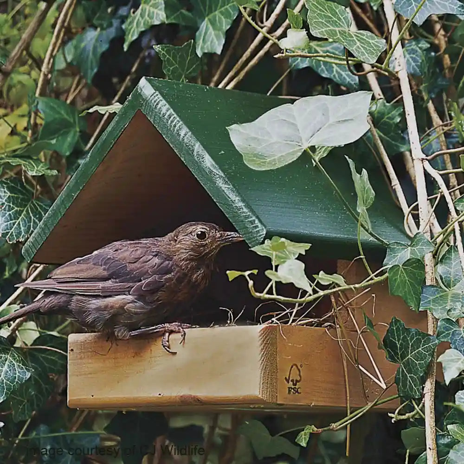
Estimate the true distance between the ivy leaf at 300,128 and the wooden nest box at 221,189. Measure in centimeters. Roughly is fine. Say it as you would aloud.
eleven centimetres
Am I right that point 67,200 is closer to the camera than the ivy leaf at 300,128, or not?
no
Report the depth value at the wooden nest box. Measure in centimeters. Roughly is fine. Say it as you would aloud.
ninety-eight centimetres
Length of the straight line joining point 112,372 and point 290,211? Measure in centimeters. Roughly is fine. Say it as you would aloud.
twenty centimetres
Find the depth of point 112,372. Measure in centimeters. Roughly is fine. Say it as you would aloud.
one hundred three centimetres
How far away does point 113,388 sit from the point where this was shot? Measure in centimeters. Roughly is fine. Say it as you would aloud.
one hundred three centimetres
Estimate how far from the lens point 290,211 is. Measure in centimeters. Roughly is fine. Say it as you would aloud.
ninety-nine centimetres
